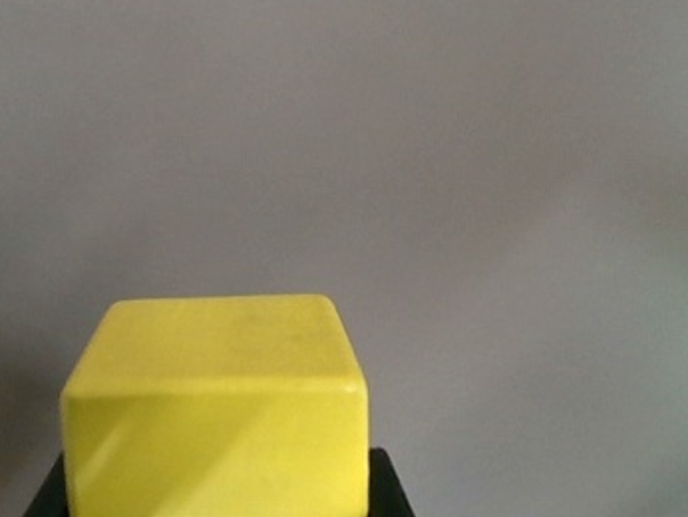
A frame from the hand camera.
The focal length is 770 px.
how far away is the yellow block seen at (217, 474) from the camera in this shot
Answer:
about 13.1 cm
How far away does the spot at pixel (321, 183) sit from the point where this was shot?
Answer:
about 43.1 cm
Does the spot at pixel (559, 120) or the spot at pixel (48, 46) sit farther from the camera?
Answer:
the spot at pixel (559, 120)
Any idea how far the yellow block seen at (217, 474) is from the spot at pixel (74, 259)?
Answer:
about 30.0 cm
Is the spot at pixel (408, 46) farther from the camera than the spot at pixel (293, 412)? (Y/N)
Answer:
Y
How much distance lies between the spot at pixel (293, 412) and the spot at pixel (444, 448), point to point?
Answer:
about 44.9 cm
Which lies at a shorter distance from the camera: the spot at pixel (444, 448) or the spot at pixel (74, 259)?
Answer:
the spot at pixel (74, 259)
